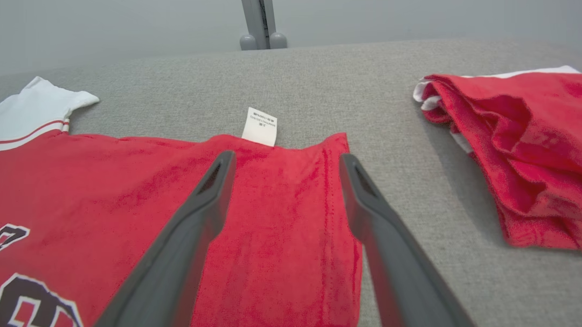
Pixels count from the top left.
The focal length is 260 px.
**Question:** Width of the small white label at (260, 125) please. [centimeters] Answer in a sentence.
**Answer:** A gripper closing on the small white label at (260, 125) needs an opening of about 2.5 cm.

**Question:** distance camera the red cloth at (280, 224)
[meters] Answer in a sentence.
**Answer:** The range from the camera to the red cloth at (280, 224) is 0.164 m.

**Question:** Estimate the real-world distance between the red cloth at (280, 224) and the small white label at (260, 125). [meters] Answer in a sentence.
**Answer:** The segment joining the red cloth at (280, 224) and the small white label at (260, 125) has a length of 0.077 m.

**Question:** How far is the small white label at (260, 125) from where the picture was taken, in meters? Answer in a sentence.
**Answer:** The small white label at (260, 125) sits 0.202 m from the camera.

